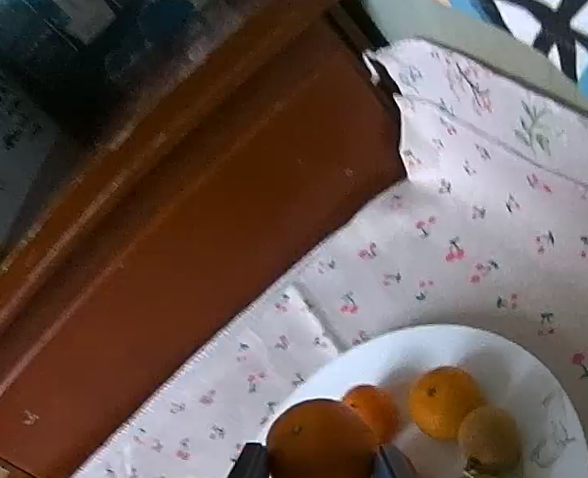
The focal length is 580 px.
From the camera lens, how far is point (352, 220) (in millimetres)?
416

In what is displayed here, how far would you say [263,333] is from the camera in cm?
41.2

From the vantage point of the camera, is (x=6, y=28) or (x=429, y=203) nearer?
(x=429, y=203)

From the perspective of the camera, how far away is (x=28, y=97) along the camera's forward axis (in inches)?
23.00

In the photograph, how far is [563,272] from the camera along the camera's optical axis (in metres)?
0.282

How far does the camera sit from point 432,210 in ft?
1.250

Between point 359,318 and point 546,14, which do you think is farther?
point 359,318

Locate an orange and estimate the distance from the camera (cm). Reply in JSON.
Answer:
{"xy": [322, 451], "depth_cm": 13.1}

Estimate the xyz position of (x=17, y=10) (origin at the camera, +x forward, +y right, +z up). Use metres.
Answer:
(0.520, -0.276, 0.237)

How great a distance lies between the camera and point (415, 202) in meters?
0.395

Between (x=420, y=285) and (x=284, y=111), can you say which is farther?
(x=284, y=111)

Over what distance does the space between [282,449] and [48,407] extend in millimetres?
363

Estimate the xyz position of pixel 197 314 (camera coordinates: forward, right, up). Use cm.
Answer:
(43.2, -7.2, -5.5)

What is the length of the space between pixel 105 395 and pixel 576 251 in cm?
35.6

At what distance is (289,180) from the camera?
0.407 meters

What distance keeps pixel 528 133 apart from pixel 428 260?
0.120 meters

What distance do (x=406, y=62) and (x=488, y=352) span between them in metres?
0.179

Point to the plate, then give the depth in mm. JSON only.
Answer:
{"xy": [491, 354], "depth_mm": 264}

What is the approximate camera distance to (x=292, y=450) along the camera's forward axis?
132 millimetres
